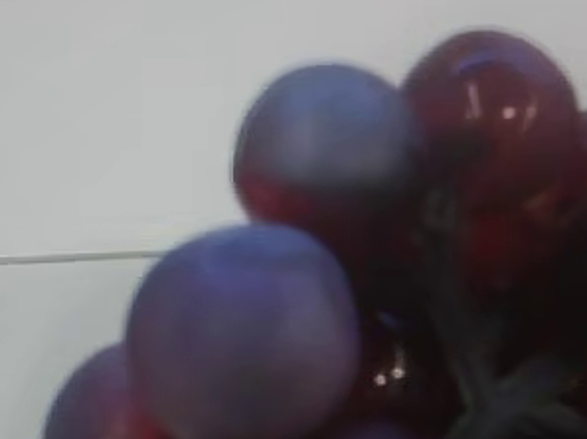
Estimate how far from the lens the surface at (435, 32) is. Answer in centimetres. Roughly 57.4 cm from the viewpoint.
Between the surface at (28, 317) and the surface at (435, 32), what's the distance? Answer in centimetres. 28.1 cm or so.
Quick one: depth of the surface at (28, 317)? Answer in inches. It's 18.2 in away.
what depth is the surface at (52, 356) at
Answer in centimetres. The depth is 45.0 cm.
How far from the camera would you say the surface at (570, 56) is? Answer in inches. Maybe 22.2 in.
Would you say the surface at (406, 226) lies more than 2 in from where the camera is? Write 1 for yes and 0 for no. 1
